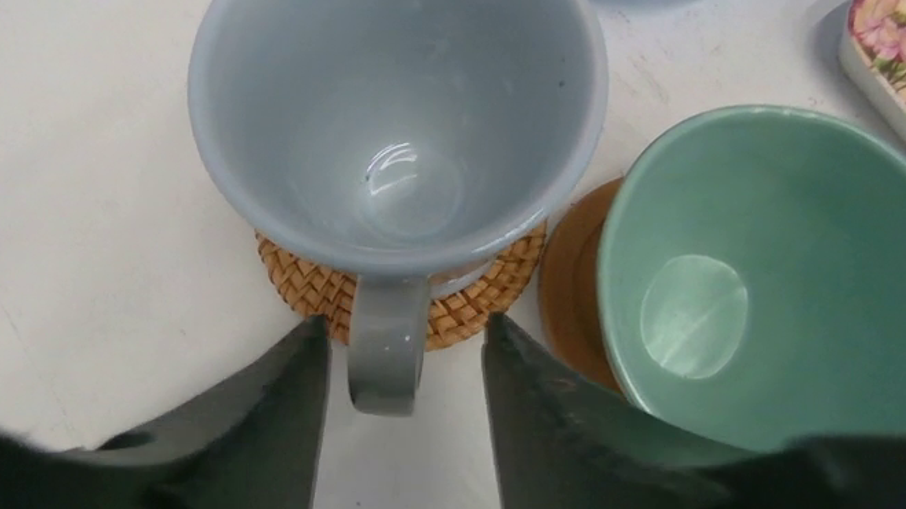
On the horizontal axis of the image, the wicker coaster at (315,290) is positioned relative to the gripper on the left.
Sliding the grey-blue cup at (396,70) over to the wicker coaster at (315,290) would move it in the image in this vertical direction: down.
